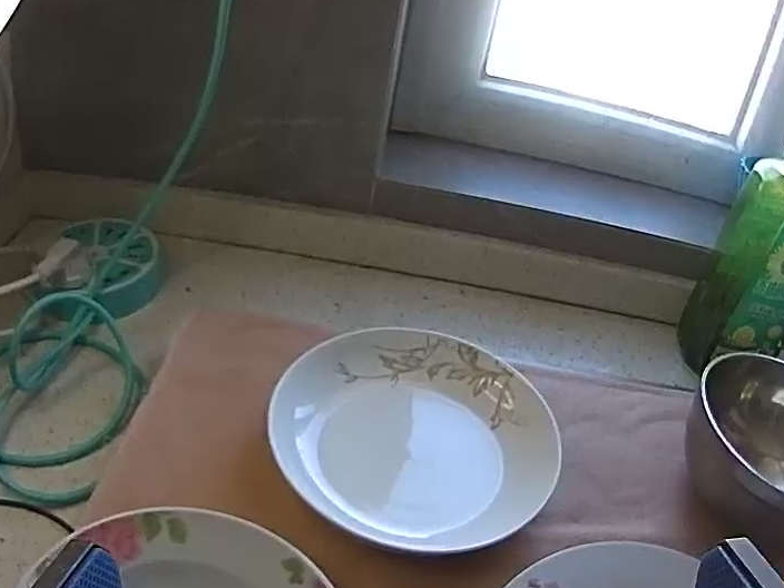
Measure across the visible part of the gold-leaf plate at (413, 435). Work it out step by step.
Actual size ≈ 18.2 cm
Opposite edges: (267, 407), (560, 473)
Size in the image = √((560 - 267)² + (473 - 407)²) = 300 px
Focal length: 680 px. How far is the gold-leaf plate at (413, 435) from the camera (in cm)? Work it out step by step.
Distance from the camera = focal length × actual size / size in the image = 680 × 18.2 / 300 = 41.3 cm
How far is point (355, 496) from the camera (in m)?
0.393
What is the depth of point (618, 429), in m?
0.479
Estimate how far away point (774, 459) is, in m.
0.435
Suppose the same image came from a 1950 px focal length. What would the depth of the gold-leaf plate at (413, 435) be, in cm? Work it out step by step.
Distance from the camera = focal length × actual size / size in the image = 1950 × 18.2 / 300 = 118.3 cm
